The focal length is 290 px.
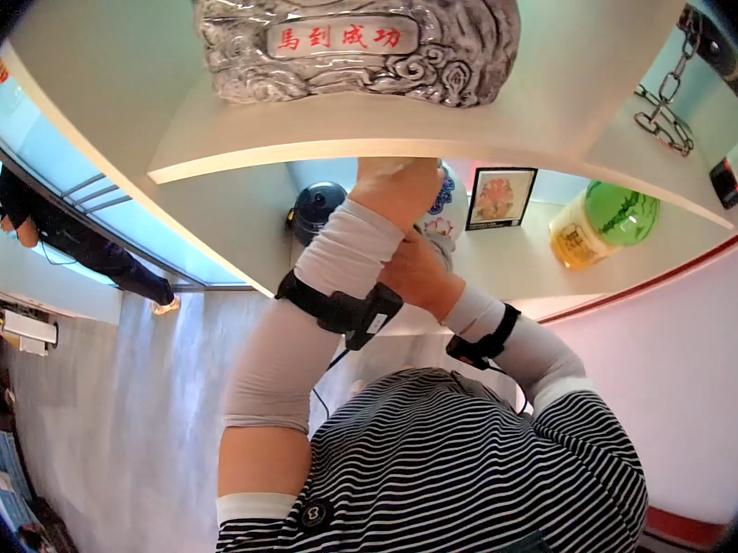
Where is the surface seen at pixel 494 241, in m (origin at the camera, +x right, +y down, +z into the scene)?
(0.271, -0.075, 0.573)

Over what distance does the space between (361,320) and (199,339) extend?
4.723ft

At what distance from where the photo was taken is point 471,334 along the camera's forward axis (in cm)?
35.5

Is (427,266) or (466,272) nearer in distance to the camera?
(427,266)

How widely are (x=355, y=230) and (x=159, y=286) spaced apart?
158.8 centimetres

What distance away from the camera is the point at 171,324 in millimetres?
1435

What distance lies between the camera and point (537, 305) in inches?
23.77

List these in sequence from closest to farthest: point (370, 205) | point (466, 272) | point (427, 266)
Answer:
1. point (370, 205)
2. point (427, 266)
3. point (466, 272)

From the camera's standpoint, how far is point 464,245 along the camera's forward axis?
1.883 feet

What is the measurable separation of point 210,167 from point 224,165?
12 mm

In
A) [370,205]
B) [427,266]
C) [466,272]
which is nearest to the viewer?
[370,205]

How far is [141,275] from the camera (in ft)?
3.788

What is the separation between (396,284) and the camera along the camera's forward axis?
0.360 meters

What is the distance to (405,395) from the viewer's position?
0.345 meters

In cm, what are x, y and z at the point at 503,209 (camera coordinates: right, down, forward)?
(28.0, -14.0, 53.6)

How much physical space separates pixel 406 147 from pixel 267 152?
93 millimetres

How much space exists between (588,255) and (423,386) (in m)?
0.436

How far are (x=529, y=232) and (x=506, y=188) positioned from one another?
141 mm

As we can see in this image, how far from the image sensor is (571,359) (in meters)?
0.286

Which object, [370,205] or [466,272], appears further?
[466,272]

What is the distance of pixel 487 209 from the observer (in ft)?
1.756

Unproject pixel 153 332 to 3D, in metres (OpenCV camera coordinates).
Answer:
(-1.411, 0.364, 1.444)
